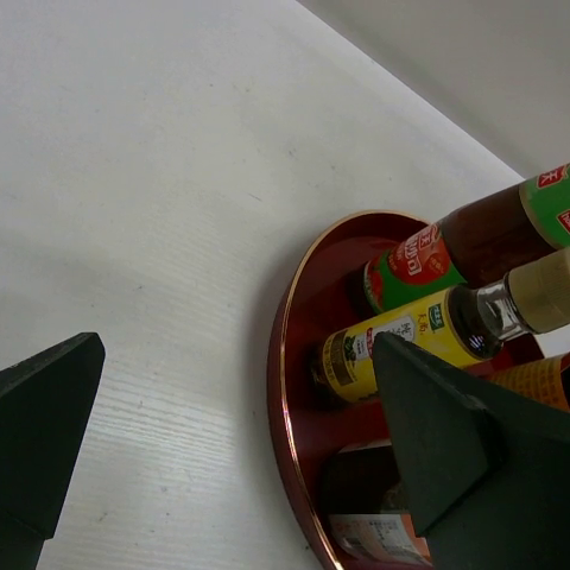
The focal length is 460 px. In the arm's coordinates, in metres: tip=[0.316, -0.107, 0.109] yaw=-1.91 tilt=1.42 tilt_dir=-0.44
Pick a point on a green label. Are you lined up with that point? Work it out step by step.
Green label: at (569, 204)
Spot straight below the gripper: (128, 409)
Error right in the image ≈ 0.152 m
Error up in the image ≈ 0.086 m
Image right, in the arm's axes = (cos(yaw), sin(yaw)) = (cos(-1.91), sin(-1.91)) = (-0.333, -0.943)
Image up, in the arm's axes = (-sin(yaw), cos(yaw)) = (0.943, -0.333)
Move = error right × image right + error up × image up = 0.152 × (-0.333, -0.943) + 0.086 × (0.943, -0.333) = (0.030, -0.172) m
Goal = tip + move = (0.316, -0.107) + (0.030, -0.172) = (0.346, -0.279) m
Distance to move = √(0.030² + (-0.172)²) = 0.175 m
Lined up (within 0.02 m)? 0.175 ≥ 0.02, so no
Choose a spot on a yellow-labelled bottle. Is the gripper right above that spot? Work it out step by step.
Yellow-labelled bottle: at (463, 325)
Spot straight below the gripper: (128, 409)
Error right in the image ≈ 0.109 m
Error up in the image ≈ 0.028 m
Image right, in the arm's axes = (cos(yaw), sin(yaw)) = (cos(-1.91), sin(-1.91)) = (-0.333, -0.943)
Image up, in the arm's axes = (-sin(yaw), cos(yaw)) = (0.943, -0.333)
Move = error right × image right + error up × image up = 0.109 × (-0.333, -0.943) + 0.028 × (0.943, -0.333) = (-0.010, -0.112) m
Goal = tip + move = (0.316, -0.107) + (-0.010, -0.112) = (0.306, -0.219) m
Distance to move = √((-0.010)² + (-0.112)²) = 0.112 m
Lined up (within 0.02 m)? 0.112 ≥ 0.02, so no
